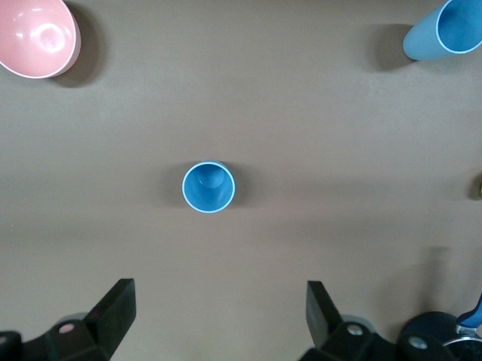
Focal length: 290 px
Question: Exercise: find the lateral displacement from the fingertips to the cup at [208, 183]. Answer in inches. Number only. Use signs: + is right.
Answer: -1.9

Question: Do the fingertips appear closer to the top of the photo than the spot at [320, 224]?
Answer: no

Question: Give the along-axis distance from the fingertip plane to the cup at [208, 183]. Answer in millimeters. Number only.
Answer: 378

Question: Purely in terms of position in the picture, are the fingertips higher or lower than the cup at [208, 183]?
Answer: lower

